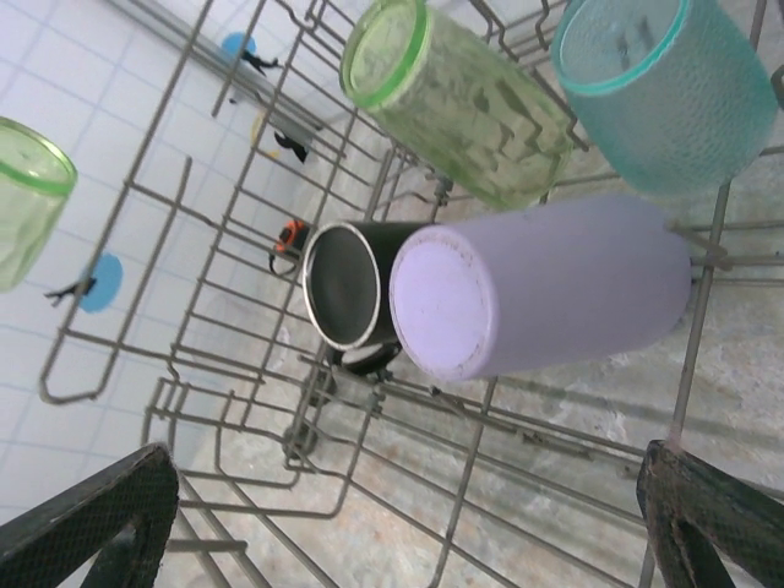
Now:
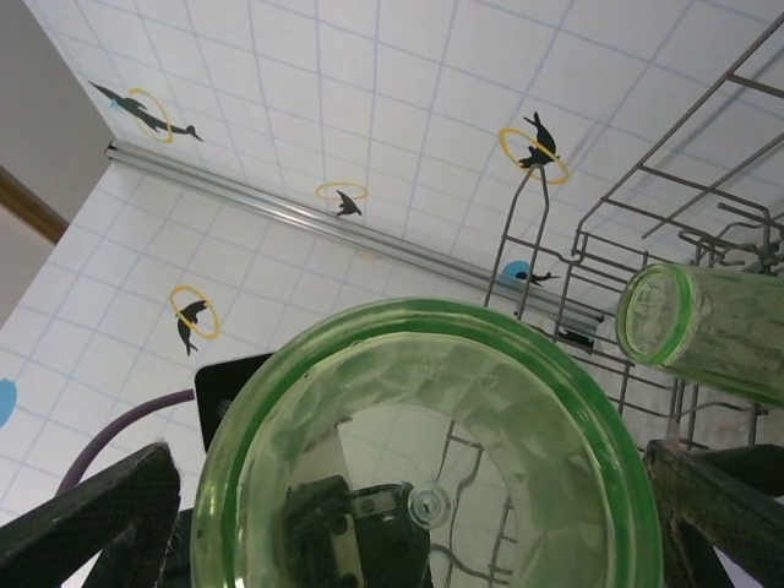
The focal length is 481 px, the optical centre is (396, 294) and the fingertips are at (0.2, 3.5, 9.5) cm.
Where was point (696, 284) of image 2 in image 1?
[432, 15]
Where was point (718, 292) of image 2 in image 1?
[449, 34]
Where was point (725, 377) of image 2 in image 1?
[431, 134]
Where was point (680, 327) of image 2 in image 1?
[410, 55]
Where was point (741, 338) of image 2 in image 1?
[455, 93]
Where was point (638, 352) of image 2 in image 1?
[363, 85]
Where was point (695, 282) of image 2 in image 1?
[431, 13]
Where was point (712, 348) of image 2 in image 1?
[429, 92]
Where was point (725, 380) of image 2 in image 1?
[430, 137]
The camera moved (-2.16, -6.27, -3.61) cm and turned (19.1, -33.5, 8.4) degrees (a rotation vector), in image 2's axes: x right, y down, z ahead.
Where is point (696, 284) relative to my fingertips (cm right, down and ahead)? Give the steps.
In image 1: (432, 15)
Lens distortion: small
With the camera's turn undone = (432, 15) rotated by (-19.1, 33.5, -8.4) degrees = (701, 145)
Disparity in y = 145 − 284 = -139 px
Pixels from centre = 145 − 294 = -149 px
Depth = (focal length × move down − pixels from centre × move ahead) / disparity = (481 × (-6.27) − (-149) × (-3.61)) / (-139) = (-3015.87 − 537.89) / (-139) = -3553.76 / (-139) = 25.6 cm
Right of the camera ≈ 16.2 cm
Down from the camera ≈ -0.5 cm
Offset = (right, down, depth) − fingertips = (16.2, -0.5, 25.6) − (0.2, 3.5, 9.5) = (16.0, -4.0, 16.1) cm
Between the fingers? no
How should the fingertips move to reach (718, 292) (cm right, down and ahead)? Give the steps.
In image 1: (449, 34)
Lens distortion: small
With the camera's turn undone = (449, 34) rotated by (-19.1, 33.5, -8.4) degrees = (728, 155)
Disparity in y = 155 − 292 = -137 px
Pixels from centre = 155 − 294 = -139 px
Depth = (focal length × move down − pixels from centre × move ahead) / disparity = (481 × (-6.27) − (-139) × (-3.61)) / (-137) = (-3015.87 − 501.79) / (-137) = -3517.66 / (-137) = 25.7 cm
Right of the camera ≈ 17.4 cm
Down from the camera ≈ -0.1 cm
Offset = (right, down, depth) − fingertips = (17.4, -0.1, 25.7) − (0.2, 3.5, 9.5) = (17.2, -3.6, 16.2) cm
Between the fingers? no
